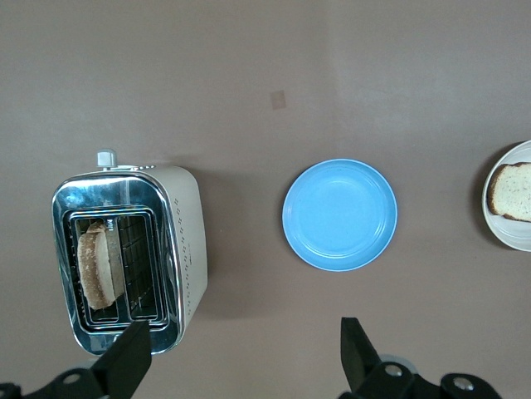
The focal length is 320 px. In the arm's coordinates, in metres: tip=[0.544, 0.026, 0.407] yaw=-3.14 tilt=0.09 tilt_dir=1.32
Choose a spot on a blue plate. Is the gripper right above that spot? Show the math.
Blue plate: at (340, 214)
Where the gripper would land: (267, 197)
Gap right in the picture ≈ 0.130 m
Gap up in the picture ≈ -0.030 m
Picture right, in the arm's axes = (cos(yaw), sin(yaw)) = (cos(-3.14), sin(-3.14)) = (-1.000, -0.002)
Picture up, in the arm's axes = (-sin(yaw), cos(yaw)) = (0.002, -1.000)
Move = gap right × picture right + gap up × picture up = 0.130 × (-1.000, -0.002) + (-0.030) × (0.002, -1.000) = (-0.130, 0.030) m
Target = tip + move = (0.544, 0.026) + (-0.130, 0.030) = (0.414, 0.056) m
Length of the move = √((-0.130)² + 0.030²) = 0.133 m
Lined up (within 0.02 m)? 0.133 ≥ 0.02, so no
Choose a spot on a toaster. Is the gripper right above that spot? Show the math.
Toaster: at (146, 207)
Where the gripper would land: (267, 197)
Gap right in the picture ≈ -0.144 m
Gap up in the picture ≈ 0.018 m, after correcting for the viewing angle (in raw pixels, the point is below the landing spot)
Picture right, in the arm's axes = (cos(yaw), sin(yaw)) = (cos(-3.14), sin(-3.14)) = (-1.000, -0.002)
Picture up, in the arm's axes = (-sin(yaw), cos(yaw)) = (0.002, -1.000)
Move = gap right × picture right + gap up × picture up = -0.144 × (-1.000, -0.002) + 0.018 × (0.002, -1.000) = (0.144, -0.018) m
Target = tip + move = (0.544, 0.026) + (0.144, -0.018) = (0.688, 0.008) m
Length of the move = √(0.144² + (-0.018)²) = 0.145 m
Lined up (within 0.02 m)? 0.145 ≥ 0.02, so no
